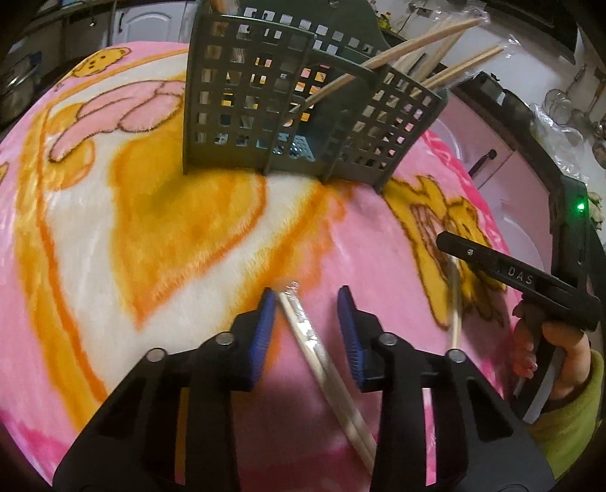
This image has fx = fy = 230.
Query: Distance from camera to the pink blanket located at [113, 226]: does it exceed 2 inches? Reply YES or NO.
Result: YES.
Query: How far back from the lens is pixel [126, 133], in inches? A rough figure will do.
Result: I'd say 6 inches.
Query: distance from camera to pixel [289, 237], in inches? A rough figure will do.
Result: 6 inches or so.
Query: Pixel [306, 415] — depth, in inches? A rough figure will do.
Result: 4 inches or so.
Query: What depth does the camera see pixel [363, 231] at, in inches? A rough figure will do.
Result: About 7 inches.
